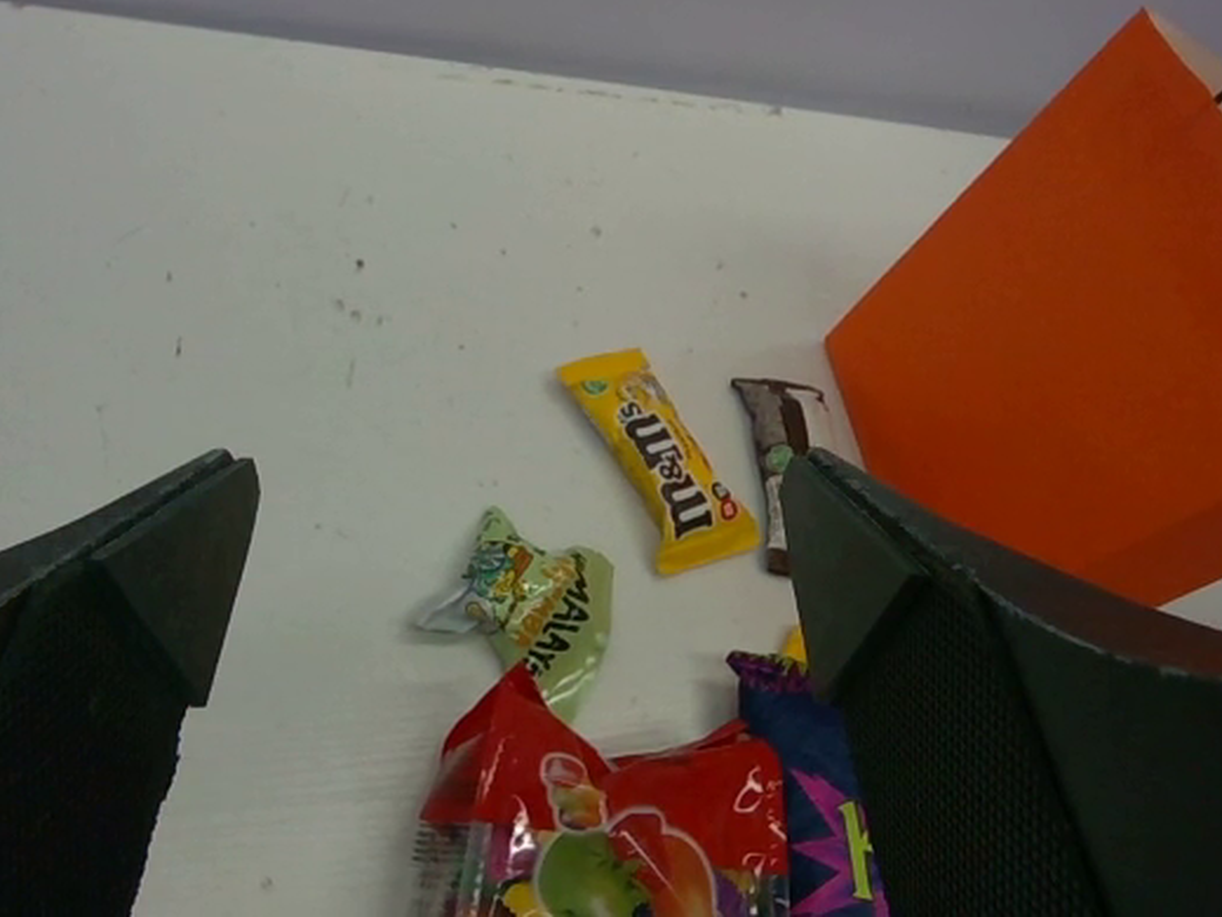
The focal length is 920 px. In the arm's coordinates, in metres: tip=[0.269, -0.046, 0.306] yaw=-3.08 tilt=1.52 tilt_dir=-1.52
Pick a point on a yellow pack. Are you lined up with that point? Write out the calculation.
Yellow pack: at (708, 527)
Going straight down, the gripper lands at: (345, 858)
Offset right in the image ~ 0.167 m
Offset up in the image ~ 0.162 m
Image right, in the arm's axes = (cos(yaw), sin(yaw)) = (cos(-3.08), sin(-3.08)) = (-0.998, -0.062)
Image up, in the arm's axes = (-sin(yaw), cos(yaw)) = (0.062, -0.998)
Move = offset right * image right + offset up * image up = 0.167 * (-0.998, -0.062) + 0.162 * (0.062, -0.998) = (-0.157, -0.172) m
New position = tip + move = (0.269, -0.046) + (-0.157, -0.172) = (0.112, -0.218) m
Distance to move = sqrt((-0.157)**2 + (-0.172)**2) = 0.233 m
Lined up (within 0.02 m)? 0.233 >= 0.02, so no
